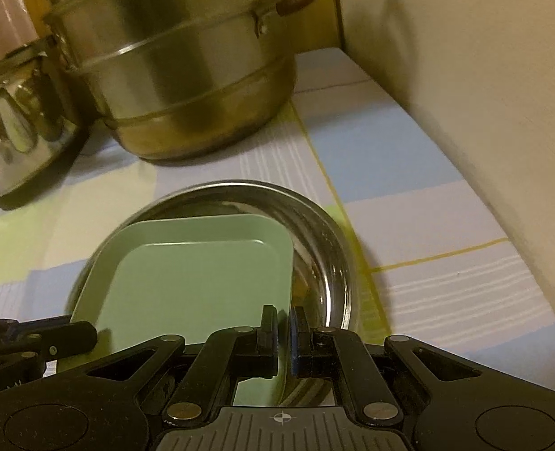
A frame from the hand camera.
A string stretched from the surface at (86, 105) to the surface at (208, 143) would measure 0.34 m.
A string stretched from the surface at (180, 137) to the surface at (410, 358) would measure 0.32 m.
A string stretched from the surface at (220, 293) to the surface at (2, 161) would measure 0.44 m.
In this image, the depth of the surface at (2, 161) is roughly 0.37 m.
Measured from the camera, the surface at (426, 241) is 0.24 m away.
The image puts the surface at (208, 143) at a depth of 0.35 m.
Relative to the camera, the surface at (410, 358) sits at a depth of 0.07 m.
